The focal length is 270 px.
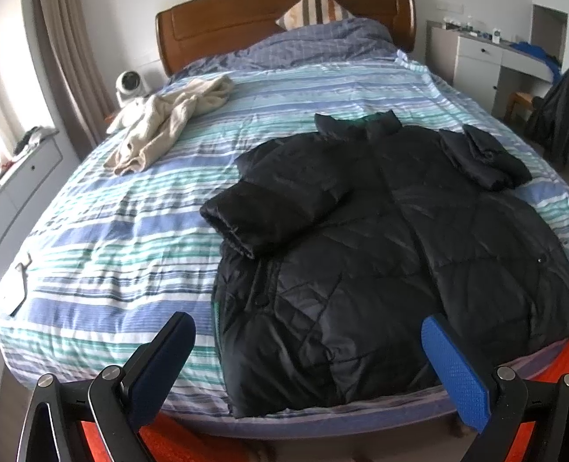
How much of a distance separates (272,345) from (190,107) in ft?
2.615

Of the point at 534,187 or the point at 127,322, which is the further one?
the point at 534,187

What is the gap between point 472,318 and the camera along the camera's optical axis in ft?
0.712

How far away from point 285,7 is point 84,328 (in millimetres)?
1850

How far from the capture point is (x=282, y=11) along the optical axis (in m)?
1.297

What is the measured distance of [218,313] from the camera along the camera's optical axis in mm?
280

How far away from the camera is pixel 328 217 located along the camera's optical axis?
0.369 metres

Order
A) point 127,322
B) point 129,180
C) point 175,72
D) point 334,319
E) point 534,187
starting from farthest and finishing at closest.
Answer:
1. point 175,72
2. point 129,180
3. point 534,187
4. point 127,322
5. point 334,319

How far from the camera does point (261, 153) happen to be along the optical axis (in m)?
0.527

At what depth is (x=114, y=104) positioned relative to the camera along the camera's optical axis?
182.7cm

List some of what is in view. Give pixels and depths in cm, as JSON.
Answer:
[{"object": "beige garment", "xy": [164, 123], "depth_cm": 77.6}, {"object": "striped bed", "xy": [103, 250], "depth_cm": 43.4}, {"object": "small fan", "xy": [131, 86], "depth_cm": 160.3}, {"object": "large black quilted puffer jacket", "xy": [379, 246], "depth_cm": 29.9}]

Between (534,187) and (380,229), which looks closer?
(380,229)

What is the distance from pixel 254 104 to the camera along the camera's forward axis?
2.787 ft

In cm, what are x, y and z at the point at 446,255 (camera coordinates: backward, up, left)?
(-27.0, -2.7, -18.5)

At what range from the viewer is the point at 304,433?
28.6cm

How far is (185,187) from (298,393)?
44.6 cm

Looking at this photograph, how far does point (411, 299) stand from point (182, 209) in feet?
1.340

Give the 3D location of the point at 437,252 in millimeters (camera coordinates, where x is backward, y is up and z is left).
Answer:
(-275, -24, -175)
